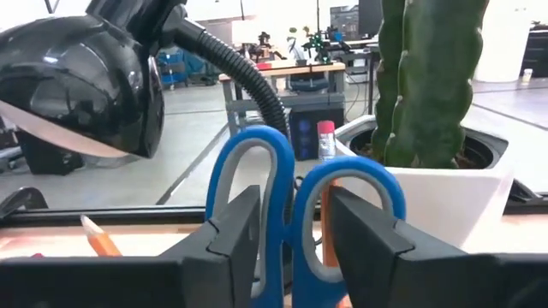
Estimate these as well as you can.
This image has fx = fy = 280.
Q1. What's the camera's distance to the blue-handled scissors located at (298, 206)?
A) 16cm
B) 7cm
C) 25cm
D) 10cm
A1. D

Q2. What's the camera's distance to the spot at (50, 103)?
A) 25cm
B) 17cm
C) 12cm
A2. B

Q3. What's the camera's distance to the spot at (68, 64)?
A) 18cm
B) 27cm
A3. A

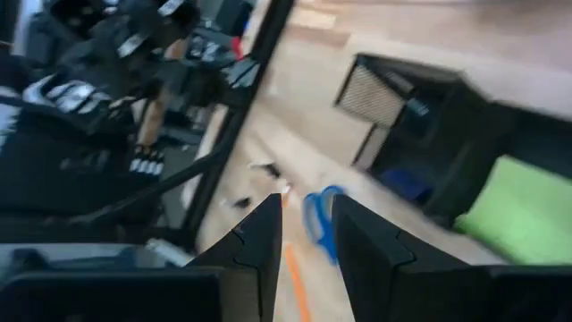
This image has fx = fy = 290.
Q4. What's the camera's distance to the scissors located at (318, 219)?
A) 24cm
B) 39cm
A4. B

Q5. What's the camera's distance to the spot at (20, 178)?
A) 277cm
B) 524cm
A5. A

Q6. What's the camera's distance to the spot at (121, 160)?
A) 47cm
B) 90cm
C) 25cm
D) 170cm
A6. D

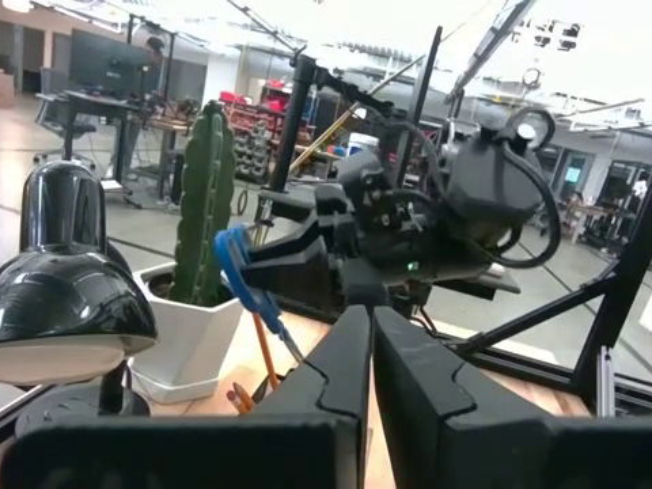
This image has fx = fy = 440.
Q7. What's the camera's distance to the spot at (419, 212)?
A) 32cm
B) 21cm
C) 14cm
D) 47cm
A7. A

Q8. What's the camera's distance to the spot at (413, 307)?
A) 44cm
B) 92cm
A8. B

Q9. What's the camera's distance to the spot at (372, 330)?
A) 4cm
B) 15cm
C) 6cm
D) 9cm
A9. D

